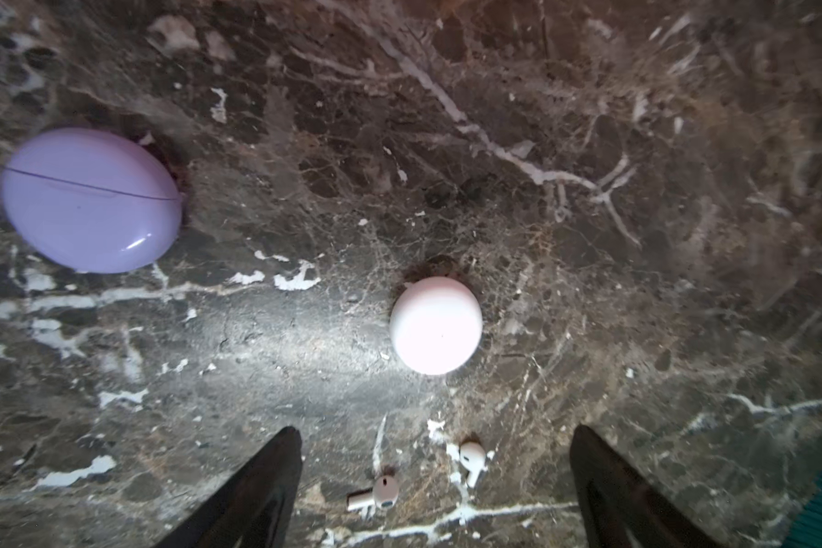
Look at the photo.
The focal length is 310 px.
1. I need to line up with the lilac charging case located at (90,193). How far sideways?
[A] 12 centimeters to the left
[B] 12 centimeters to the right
[A]
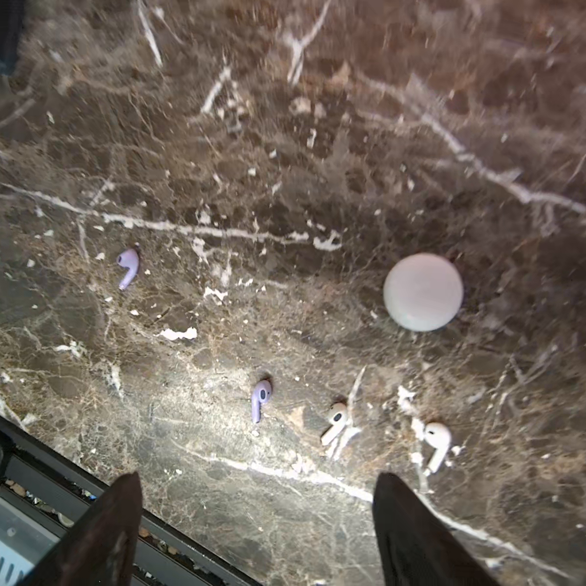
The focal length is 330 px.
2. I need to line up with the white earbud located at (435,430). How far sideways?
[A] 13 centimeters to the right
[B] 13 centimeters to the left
[A]
